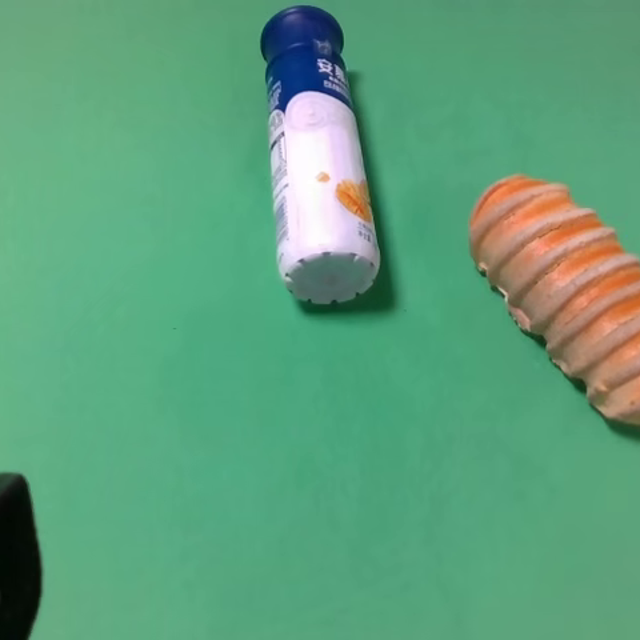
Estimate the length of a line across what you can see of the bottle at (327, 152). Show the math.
Actual size: about 4.1 cm
Edges: (271, 161), (359, 147)
Apparent size = sqrt((359 - 271)^2 + (161 - 147)^2) = 89 px
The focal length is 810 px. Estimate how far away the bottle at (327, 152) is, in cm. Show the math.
Depth = focal length * actual size / apparent size = 810 * 4.1 / 89 = 37.3 cm
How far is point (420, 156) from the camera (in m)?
0.438
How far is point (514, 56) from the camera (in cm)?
49.2
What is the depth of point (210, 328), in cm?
36.6
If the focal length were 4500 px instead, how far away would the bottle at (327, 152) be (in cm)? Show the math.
Depth = focal length * actual size / apparent size = 4500 * 4.1 / 89 = 207.3 cm
